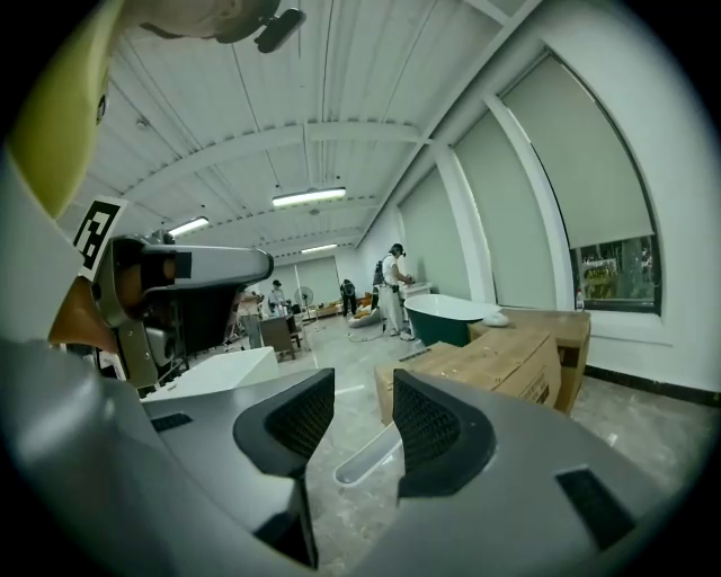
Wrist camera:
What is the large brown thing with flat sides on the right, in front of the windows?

It is a cardboard box.

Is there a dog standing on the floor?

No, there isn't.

Checking: how far is the green tub at (450, 316) from my camera right now? No need to be exact.

5 feet.

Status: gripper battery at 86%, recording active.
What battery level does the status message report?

The status message reports a gripper battery level of 86%.

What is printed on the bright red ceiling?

The ceiling is white rather than red, and no printing can be seen on it.

What's the depth of pixel (379, 422) in this frame? No need to be exact.

3 feet.

